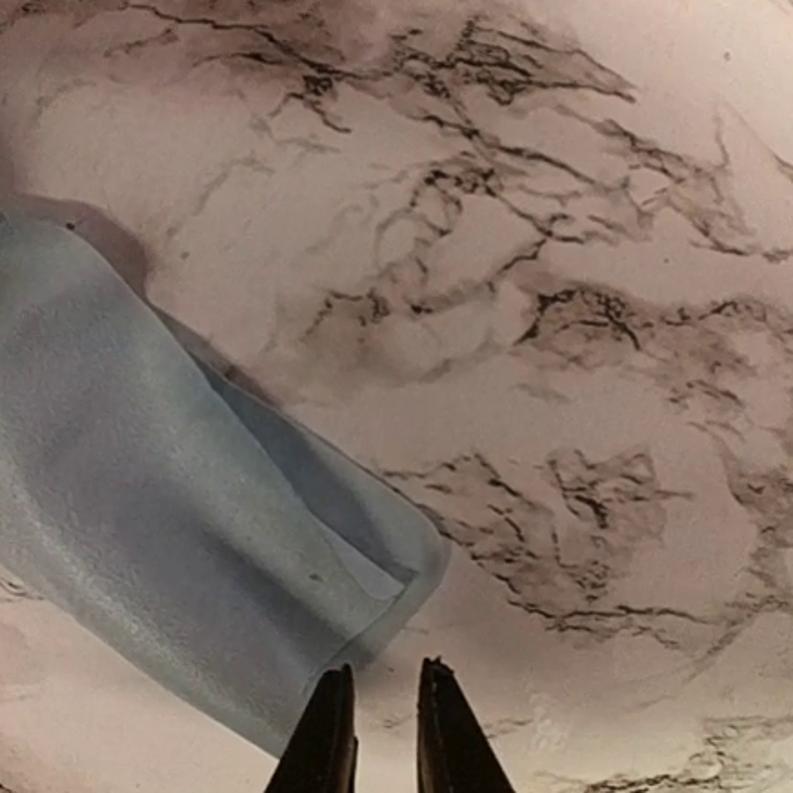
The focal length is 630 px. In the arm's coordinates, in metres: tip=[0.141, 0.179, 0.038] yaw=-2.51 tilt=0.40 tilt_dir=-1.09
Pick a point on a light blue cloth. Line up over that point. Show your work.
Light blue cloth: at (4, 373)
Going straight down, the gripper lands at: (376, 622)
Error right in the image: about -0.072 m
Error up in the image: about 0.053 m
Image right, in the arm's axes = (cos(yaw), sin(yaw)) = (cos(-2.51), sin(-2.51)) = (-0.807, -0.590)
Image up, in the arm's axes = (-sin(yaw), cos(yaw)) = (0.590, -0.807)
Move = error right * image right + error up * image up = -0.072 * (-0.807, -0.590) + 0.053 * (0.590, -0.807) = (0.089, 0.000) m
New position = tip + move = (0.141, 0.179) + (0.089, 0.000) = (0.230, 0.179) m
Distance to move = sqrt(0.089^2 + 0.000^2) = 0.089 m
Lined up to begin with (within 0.02 m)? 0.089 >= 0.02, so no
